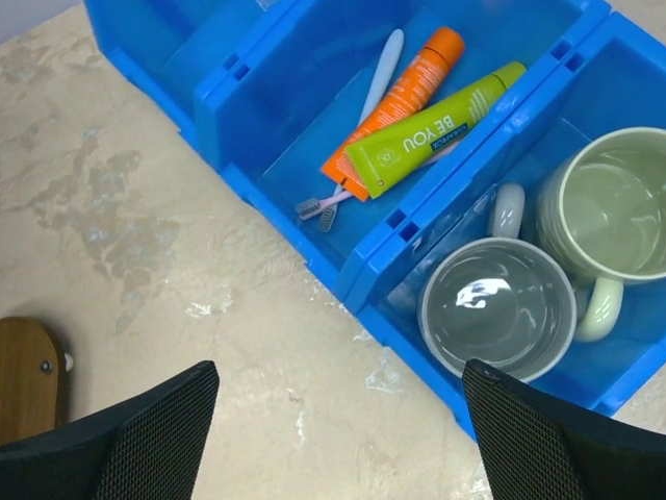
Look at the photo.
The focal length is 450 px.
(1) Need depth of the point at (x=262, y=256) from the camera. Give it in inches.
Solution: Approximately 15.7 inches.
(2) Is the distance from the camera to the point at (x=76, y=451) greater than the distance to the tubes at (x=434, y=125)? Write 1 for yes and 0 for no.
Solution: 0
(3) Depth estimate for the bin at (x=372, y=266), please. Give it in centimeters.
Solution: Approximately 26.5 centimeters.
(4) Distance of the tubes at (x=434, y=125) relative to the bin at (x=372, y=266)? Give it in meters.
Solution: Approximately 0.139 meters.
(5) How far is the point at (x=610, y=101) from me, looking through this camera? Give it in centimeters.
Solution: Approximately 29.5 centimeters.
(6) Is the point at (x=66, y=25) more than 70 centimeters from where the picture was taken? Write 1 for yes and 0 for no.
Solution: 0
